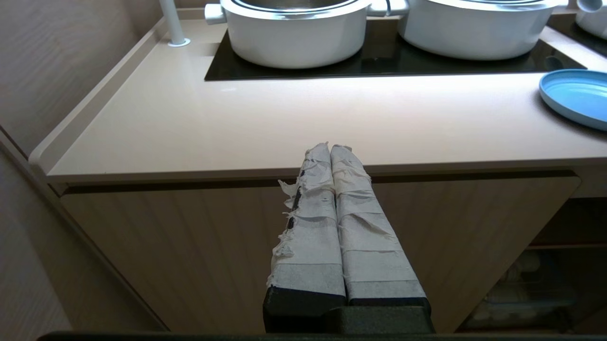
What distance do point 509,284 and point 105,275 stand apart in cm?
114.9

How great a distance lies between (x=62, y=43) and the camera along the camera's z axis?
0.553 meters

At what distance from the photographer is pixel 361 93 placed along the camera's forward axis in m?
0.596

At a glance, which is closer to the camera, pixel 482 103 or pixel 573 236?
pixel 482 103

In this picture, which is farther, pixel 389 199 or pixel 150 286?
pixel 150 286

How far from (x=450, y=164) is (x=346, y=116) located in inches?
7.31

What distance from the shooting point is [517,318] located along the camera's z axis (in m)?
1.011

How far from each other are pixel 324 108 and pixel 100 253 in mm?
513

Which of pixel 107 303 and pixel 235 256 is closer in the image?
pixel 235 256

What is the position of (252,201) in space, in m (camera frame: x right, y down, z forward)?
(-0.082, 0.041, 0.484)

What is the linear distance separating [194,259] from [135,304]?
343 mm

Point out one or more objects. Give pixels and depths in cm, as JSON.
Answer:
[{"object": "cabinet door", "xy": [189, 237], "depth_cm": 54.5}]

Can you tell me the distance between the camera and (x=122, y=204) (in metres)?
0.482

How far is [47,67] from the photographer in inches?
20.51

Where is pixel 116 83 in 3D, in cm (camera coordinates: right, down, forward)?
(-37.9, -18.3, 61.5)

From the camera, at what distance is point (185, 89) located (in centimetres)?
61.5

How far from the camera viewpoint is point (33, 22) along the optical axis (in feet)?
1.623

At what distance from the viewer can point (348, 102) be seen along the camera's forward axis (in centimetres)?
57.1
